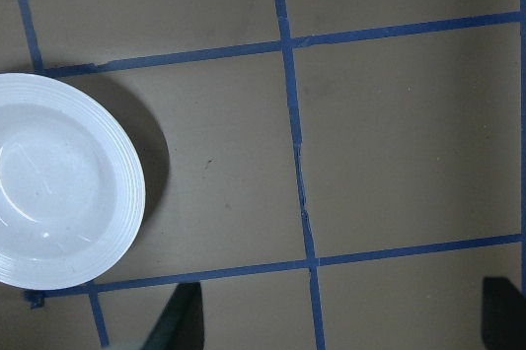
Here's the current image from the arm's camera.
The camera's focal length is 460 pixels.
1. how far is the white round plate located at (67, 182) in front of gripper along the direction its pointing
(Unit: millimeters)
Something like 309mm.
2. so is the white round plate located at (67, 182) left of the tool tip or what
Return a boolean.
true
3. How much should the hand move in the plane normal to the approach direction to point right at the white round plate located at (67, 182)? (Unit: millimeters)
It's 258mm left and 31mm down in the gripper's frame.
